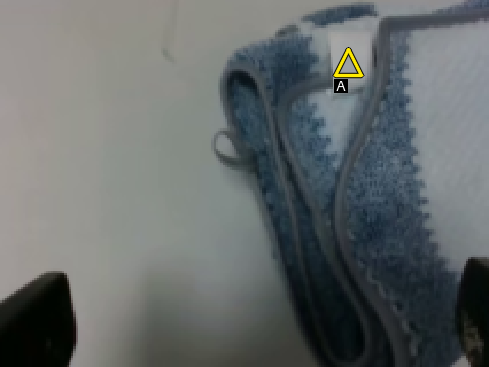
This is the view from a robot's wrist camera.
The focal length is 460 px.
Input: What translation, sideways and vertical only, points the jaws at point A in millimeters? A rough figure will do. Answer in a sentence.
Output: Relative to where the gripper currently aims, point A lies 47 mm to the right and 42 mm up.
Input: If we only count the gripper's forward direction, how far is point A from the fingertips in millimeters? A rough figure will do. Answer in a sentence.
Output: The along-axis distance from the fingertips to point A works out to 136 mm.
